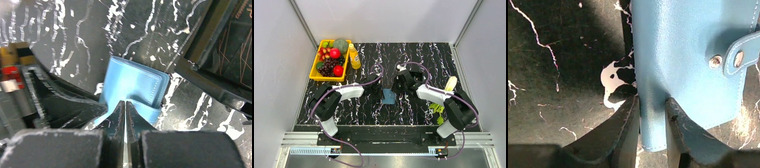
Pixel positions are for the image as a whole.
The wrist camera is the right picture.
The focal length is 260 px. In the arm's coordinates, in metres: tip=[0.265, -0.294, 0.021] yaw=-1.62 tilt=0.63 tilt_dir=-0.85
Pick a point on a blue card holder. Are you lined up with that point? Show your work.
Blue card holder: at (693, 32)
Where the gripper would land if lowered vertically: (651, 102)
Offset right in the image ≈ 0.018 m
Offset up in the image ≈ 0.042 m
Image right, in the arm's axes = (cos(yaw), sin(yaw)) = (cos(-1.62), sin(-1.62)) = (-0.049, -0.999)
Image up, in the arm's axes = (-sin(yaw), cos(yaw)) = (0.999, -0.049)
Move = offset right × image right + offset up × image up = 0.018 × (-0.049, -0.999) + 0.042 × (0.999, -0.049) = (0.041, -0.020) m
Target = tip + move = (0.265, -0.294) + (0.041, -0.020) = (0.306, -0.314) m
Length of the move = √(0.041² + (-0.020)²) = 0.046 m
Lined up (within 0.02 m)? 0.046 ≥ 0.02, so no
